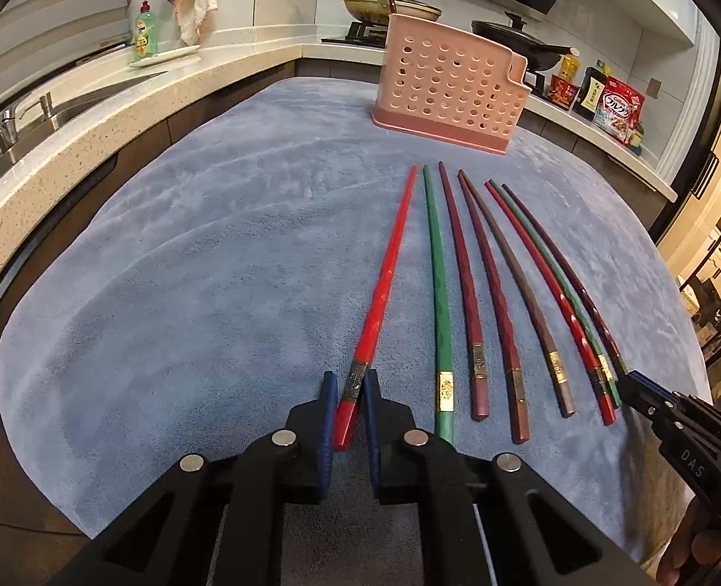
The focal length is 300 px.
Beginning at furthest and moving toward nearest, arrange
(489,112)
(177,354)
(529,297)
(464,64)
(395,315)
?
(489,112)
(464,64)
(529,297)
(395,315)
(177,354)

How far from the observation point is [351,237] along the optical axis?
18.6cm

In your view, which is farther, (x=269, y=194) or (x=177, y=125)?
(x=177, y=125)

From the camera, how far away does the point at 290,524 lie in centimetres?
8.9

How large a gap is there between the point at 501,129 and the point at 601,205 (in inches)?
7.88

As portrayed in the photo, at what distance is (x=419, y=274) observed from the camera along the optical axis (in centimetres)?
17.7

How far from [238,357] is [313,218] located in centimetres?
10.5

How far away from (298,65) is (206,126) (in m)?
0.525

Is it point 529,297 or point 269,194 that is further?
point 269,194

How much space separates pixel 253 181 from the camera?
0.211 meters

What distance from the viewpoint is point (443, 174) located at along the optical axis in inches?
10.17

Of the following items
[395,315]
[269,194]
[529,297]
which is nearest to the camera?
[395,315]

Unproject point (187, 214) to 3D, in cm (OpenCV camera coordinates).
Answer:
(-11.8, -5.4, 17.9)

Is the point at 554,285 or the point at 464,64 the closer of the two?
the point at 554,285

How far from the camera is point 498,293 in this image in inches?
6.83

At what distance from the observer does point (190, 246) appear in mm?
162

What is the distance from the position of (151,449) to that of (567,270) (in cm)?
29.6

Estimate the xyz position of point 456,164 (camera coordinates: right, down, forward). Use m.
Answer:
(0.101, -0.134, 0.286)

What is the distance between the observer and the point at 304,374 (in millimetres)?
129

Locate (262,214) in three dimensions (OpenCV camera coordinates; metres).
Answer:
(-0.064, -0.052, 0.187)

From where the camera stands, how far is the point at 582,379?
0.485ft

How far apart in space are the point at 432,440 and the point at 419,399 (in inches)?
2.19

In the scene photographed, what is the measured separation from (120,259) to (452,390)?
0.677 feet
